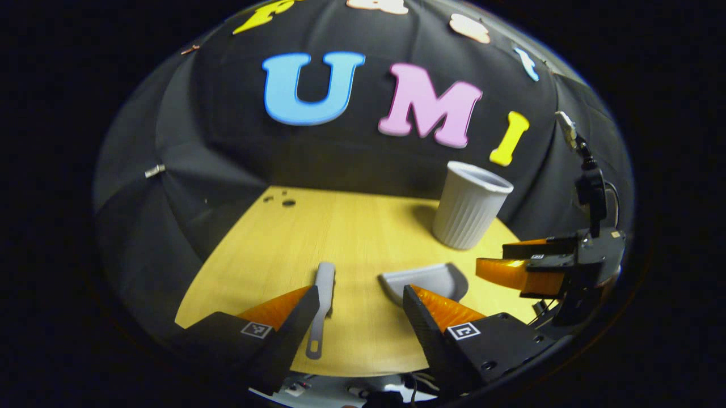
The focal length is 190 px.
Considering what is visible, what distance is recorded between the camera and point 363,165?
2.197 ft

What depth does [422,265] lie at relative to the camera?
17.39 inches

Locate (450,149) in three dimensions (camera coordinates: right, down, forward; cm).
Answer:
(33.1, -24.9, 59.5)

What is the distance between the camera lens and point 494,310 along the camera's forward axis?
281 mm

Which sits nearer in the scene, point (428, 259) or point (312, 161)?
point (428, 259)

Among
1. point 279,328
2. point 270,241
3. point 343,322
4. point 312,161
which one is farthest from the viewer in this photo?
point 312,161

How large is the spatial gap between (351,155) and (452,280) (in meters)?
0.565

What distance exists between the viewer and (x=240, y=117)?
0.500 metres

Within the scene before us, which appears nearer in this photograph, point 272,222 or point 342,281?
point 342,281

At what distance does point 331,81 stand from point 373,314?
700 mm

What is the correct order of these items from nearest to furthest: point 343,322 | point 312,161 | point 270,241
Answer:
point 343,322 → point 270,241 → point 312,161

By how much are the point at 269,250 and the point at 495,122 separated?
0.911 metres

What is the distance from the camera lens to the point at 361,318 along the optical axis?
0.293 meters

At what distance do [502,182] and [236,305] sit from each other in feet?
2.605

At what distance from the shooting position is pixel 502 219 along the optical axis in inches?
28.52

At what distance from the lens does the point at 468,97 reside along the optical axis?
1.431ft

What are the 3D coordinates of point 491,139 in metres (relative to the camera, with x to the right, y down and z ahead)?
(0.508, -0.306, 0.533)

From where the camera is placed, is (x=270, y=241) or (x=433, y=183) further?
(x=433, y=183)

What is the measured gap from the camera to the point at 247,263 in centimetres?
37.1

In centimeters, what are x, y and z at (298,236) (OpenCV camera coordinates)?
(-18.7, 9.6, 49.8)

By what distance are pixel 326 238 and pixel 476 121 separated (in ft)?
2.298

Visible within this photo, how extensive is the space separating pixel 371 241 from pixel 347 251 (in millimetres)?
86

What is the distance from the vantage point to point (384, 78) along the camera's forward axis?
1.409ft
